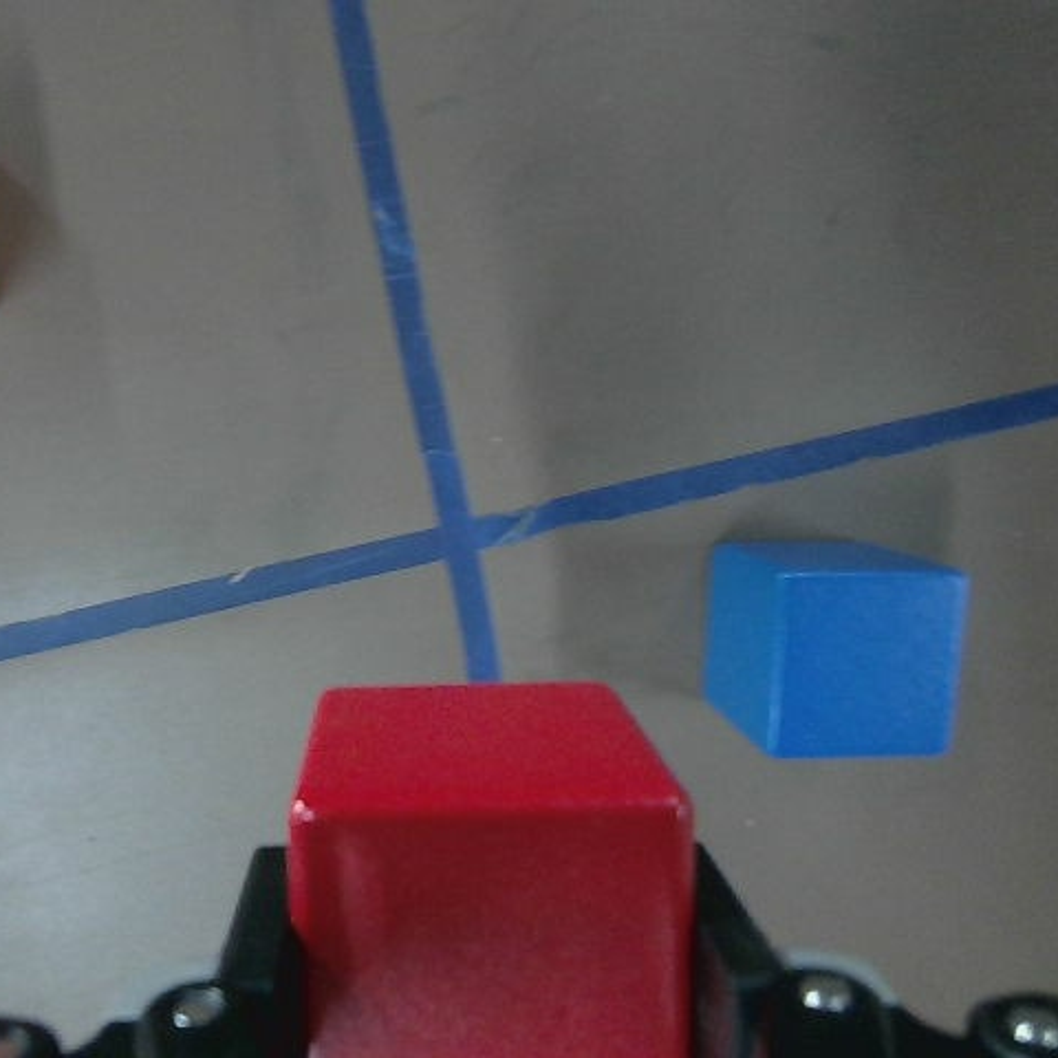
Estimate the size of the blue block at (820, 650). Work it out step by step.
Real span ≈ 6.6 cm
Opposite edges: (708, 650), (962, 650)
Span in the image = 962 - 708 = 254 px
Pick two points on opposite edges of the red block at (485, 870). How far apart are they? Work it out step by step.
Real span ≈ 5.0 cm
Opposite edges: (289, 870), (693, 870)
Span in the image = 693 - 289 = 404 px
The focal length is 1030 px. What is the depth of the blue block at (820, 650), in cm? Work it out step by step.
Depth = focal length · real span / span in the image = 1030 · 6.6 / 254 = 26.8 cm
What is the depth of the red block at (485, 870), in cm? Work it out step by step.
Depth = focal length · real span / span in the image = 1030 · 5.0 / 404 = 12.7 cm
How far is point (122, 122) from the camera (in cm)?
27.9
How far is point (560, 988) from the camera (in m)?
0.128
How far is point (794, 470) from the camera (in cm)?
30.3
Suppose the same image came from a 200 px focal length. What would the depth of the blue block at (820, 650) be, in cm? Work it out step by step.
Depth = focal length · real span / span in the image = 200 · 6.6 / 254 = 5.2 cm
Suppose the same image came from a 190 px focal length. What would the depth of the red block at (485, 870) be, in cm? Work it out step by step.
Depth = focal length · real span / span in the image = 190 · 5.0 / 404 = 2.4 cm
